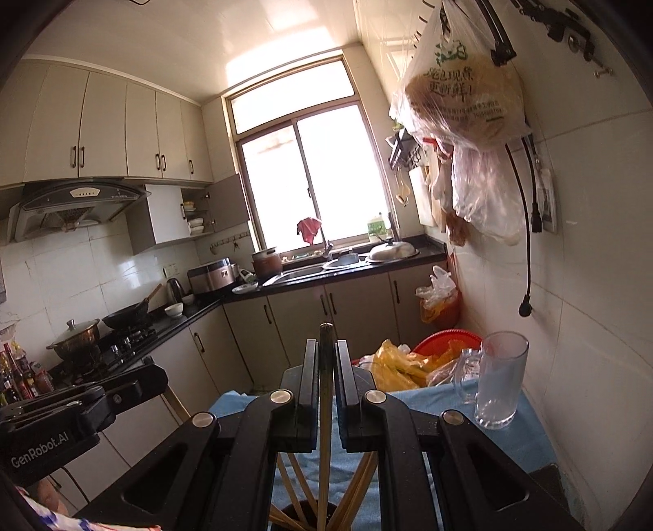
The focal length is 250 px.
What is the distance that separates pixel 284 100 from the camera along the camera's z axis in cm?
177.9

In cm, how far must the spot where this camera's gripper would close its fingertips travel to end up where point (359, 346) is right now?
143.3

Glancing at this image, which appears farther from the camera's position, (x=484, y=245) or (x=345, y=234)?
(x=345, y=234)

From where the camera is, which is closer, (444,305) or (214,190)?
(444,305)

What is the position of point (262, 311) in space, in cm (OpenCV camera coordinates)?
(-38.0, 18.9, 156.6)

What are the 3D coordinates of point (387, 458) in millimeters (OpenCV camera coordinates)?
(18, 47, 53)

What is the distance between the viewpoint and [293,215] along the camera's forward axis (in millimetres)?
2053

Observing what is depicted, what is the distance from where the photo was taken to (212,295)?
64.29 inches

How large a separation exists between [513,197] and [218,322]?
1.645 meters

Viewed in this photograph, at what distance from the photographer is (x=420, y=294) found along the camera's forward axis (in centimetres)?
116.4

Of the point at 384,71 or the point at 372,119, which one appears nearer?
the point at 384,71

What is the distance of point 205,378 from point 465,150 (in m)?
1.588

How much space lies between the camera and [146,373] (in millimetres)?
113

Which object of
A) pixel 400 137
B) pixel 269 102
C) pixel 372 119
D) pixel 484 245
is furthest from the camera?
pixel 269 102

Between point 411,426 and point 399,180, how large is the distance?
1780 millimetres

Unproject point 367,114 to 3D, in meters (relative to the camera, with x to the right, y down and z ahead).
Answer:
(0.348, -1.295, 1.603)

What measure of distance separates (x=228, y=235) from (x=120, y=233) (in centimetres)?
96.1

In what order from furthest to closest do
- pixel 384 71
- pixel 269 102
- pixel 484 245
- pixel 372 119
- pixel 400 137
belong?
pixel 269 102
pixel 372 119
pixel 384 71
pixel 400 137
pixel 484 245

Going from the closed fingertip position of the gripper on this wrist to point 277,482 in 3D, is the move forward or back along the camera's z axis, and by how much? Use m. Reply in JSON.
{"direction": "forward", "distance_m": 0.183}

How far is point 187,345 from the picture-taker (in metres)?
1.229

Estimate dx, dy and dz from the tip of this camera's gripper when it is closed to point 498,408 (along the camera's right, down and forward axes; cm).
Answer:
(28.5, 16.8, 16.5)

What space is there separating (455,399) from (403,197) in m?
1.493

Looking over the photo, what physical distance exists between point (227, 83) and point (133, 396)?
2492mm

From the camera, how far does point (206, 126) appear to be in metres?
1.839

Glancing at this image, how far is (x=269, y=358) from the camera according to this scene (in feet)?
5.462

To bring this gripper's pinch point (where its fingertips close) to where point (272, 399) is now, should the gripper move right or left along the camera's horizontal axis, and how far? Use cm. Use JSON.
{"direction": "left", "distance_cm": 1.8}

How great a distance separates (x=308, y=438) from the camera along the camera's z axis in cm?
6.4
